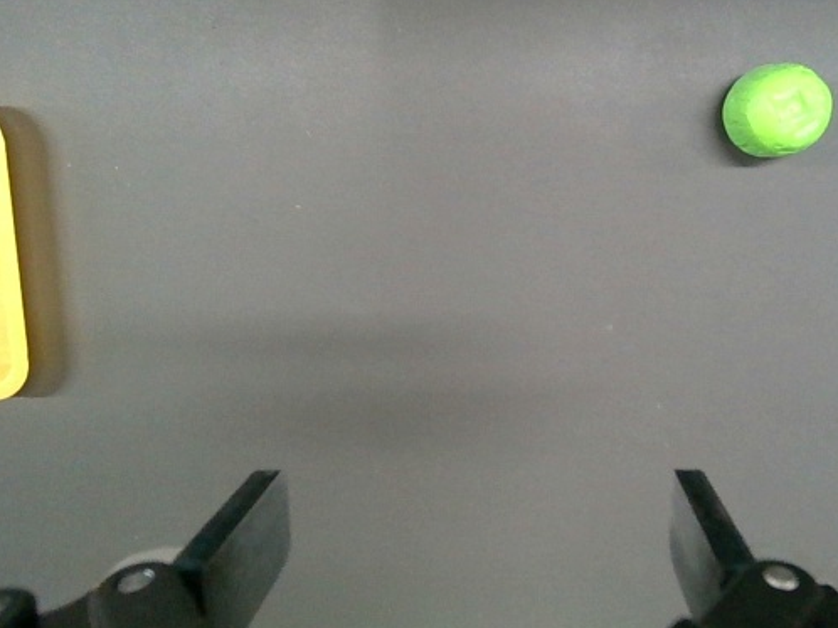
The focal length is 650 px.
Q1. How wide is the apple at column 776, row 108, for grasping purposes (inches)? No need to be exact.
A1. Approximately 3 in.

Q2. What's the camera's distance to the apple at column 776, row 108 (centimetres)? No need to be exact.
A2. Approximately 47 cm.

